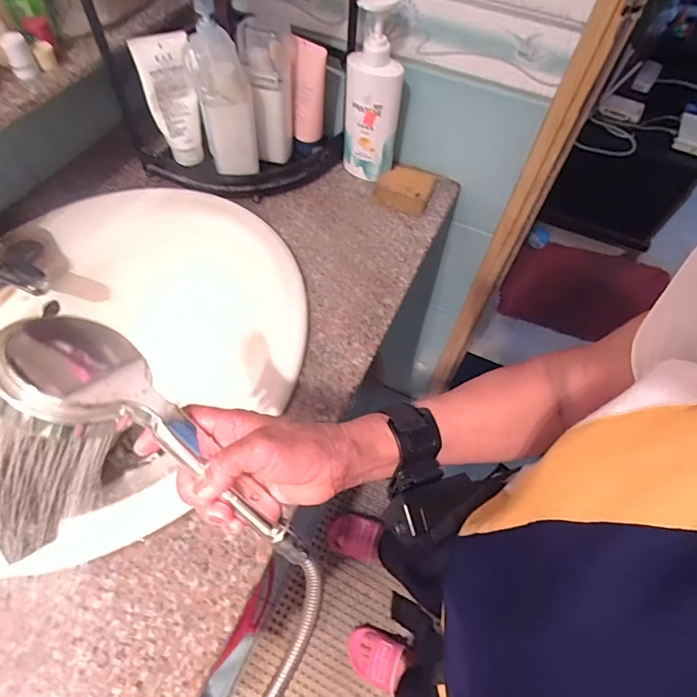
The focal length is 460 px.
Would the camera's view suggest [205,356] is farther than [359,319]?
Yes

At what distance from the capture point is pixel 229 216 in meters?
0.68

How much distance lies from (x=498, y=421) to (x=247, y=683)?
3.454ft

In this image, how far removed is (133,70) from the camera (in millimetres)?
619

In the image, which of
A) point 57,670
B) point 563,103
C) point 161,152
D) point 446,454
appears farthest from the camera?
point 161,152

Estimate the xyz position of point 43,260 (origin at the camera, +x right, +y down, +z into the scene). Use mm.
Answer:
(-435, -126, 651)

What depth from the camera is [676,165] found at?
4.619 feet

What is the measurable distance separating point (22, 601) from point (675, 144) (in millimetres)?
1868

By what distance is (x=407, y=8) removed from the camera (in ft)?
2.02

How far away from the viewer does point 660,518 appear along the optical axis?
19.2 centimetres

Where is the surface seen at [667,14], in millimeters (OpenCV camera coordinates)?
(968, -1014, 1369)

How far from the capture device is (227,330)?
0.69 metres

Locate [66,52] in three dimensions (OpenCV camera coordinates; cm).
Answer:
(-37.4, -39.3, 59.7)

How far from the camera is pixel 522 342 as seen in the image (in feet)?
5.00

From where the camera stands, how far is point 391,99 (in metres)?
0.65

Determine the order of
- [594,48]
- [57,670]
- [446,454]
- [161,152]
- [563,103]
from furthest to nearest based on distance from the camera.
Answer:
1. [161,152]
2. [563,103]
3. [594,48]
4. [57,670]
5. [446,454]

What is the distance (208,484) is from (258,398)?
0.24 metres

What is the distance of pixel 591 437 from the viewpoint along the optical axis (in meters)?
0.25

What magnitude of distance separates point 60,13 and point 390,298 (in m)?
0.60

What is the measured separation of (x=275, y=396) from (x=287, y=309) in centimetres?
15.5

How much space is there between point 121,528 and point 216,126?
0.53m

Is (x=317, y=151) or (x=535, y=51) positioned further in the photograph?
(x=317, y=151)
